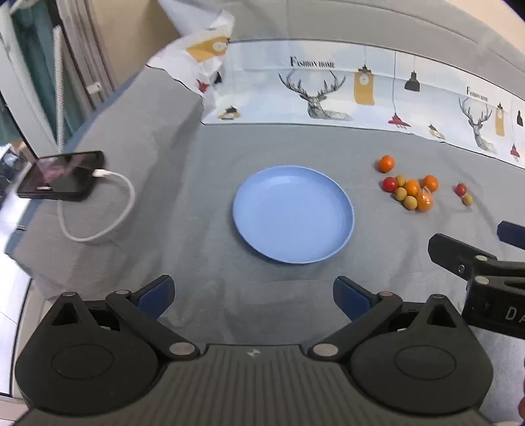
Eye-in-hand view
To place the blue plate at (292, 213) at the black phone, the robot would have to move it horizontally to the left in the image.
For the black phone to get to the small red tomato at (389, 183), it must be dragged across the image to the right.
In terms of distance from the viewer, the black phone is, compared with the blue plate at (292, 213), closer.
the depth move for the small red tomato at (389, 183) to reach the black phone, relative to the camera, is closer
